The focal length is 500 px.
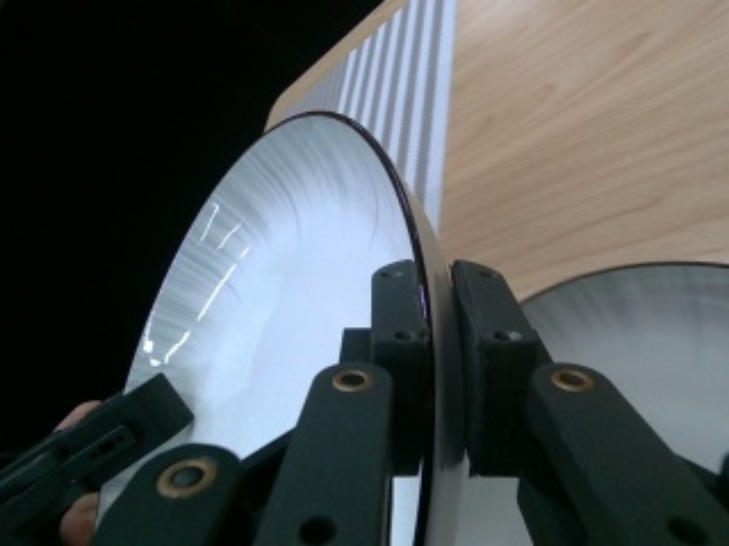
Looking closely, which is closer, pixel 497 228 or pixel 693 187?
pixel 693 187

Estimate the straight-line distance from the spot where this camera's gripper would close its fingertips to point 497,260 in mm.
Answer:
147

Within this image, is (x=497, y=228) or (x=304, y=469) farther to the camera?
(x=497, y=228)

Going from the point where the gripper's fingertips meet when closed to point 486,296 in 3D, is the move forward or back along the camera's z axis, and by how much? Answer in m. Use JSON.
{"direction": "back", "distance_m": 0.024}

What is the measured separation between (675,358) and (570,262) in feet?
0.26

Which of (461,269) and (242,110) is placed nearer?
(461,269)

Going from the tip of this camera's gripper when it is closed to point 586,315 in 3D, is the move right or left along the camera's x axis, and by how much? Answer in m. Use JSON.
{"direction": "right", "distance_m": 0.056}

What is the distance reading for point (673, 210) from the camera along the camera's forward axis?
0.19 meters

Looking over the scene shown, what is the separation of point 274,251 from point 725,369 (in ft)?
0.51

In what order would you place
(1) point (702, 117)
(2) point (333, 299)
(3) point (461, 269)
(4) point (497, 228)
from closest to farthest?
1. (3) point (461, 269)
2. (2) point (333, 299)
3. (1) point (702, 117)
4. (4) point (497, 228)

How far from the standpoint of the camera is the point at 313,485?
5.2 centimetres

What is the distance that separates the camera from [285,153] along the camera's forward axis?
0.18 m

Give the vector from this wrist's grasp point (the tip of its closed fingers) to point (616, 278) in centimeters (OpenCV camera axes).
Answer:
(6.1, -0.5, 3.4)

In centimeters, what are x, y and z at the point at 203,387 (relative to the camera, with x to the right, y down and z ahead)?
(-6.6, 4.7, 20.7)

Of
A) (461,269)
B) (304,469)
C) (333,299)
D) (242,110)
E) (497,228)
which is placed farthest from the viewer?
(242,110)

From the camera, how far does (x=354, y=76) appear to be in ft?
1.60

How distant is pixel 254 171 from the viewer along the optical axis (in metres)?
0.19

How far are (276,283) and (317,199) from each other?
0.04m

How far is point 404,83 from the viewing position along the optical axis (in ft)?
1.32

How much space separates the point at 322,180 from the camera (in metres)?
0.18

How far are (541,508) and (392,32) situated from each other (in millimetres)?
468

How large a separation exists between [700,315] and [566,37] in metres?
0.20

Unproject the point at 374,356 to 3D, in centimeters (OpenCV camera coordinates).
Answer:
(0.2, 1.3, 7.6)

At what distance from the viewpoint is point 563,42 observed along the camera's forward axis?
273 mm

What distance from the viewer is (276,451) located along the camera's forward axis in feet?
0.22

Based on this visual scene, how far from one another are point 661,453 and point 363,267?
0.12m

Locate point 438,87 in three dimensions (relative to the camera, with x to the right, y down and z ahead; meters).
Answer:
(0.054, -0.135, 0.357)
